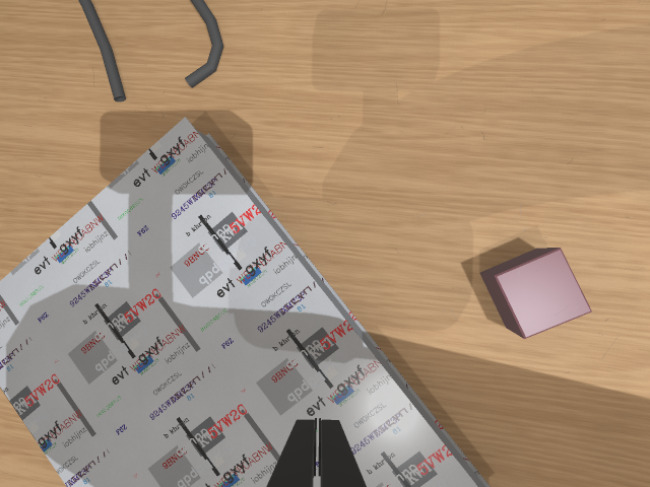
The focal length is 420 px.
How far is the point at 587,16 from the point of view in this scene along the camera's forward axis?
0.198m

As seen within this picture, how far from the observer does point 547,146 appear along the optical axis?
19.9cm

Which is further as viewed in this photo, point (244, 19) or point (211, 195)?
point (244, 19)

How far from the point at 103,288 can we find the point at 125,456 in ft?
0.255

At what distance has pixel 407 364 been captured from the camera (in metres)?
0.205

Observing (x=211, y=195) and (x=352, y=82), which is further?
(x=352, y=82)

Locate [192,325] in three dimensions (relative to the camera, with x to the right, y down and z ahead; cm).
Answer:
(-6.0, 3.7, 19.2)

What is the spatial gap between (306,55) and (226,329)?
0.463 ft

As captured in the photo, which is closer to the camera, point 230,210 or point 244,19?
point 230,210

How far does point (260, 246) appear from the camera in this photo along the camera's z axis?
0.618ft

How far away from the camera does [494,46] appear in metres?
0.203

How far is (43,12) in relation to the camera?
0.778 feet

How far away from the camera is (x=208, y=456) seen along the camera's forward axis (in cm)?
18.9

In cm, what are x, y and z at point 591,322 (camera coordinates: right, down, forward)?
(12.2, 3.6, 19.5)

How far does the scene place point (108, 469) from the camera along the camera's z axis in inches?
7.71

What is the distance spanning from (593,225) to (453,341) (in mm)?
84

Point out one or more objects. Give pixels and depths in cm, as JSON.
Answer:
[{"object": "book", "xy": [198, 341], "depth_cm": 19.1}, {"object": "cube", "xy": [535, 291], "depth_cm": 17.2}]

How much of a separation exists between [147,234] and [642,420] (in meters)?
0.240
